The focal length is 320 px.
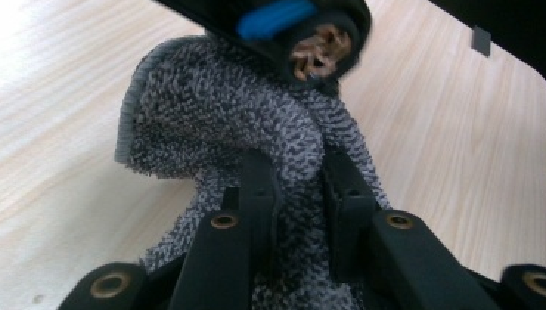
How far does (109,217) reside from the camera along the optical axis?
0.484ft

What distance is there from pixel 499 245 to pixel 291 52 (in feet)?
0.719

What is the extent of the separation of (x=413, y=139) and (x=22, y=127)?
0.246 metres

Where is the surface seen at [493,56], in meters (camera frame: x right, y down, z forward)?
(0.237, -0.106, 0.349)

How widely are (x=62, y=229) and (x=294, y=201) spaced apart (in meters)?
0.116

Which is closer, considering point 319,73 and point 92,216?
point 319,73

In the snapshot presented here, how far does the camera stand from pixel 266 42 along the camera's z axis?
0.235ft

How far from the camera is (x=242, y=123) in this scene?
0.290 feet

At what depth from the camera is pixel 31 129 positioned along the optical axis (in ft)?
0.509

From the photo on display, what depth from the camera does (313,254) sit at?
0.255 feet

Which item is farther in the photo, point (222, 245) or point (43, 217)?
point (43, 217)

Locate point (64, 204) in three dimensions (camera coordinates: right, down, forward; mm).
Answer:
(-96, 23, 144)

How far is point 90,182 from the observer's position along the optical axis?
152mm

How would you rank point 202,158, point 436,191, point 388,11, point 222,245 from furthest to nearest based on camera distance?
point 388,11
point 436,191
point 202,158
point 222,245

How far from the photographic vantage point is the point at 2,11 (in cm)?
18.2

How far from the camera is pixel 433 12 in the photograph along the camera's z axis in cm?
35.7

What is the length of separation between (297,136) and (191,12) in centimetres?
4.0
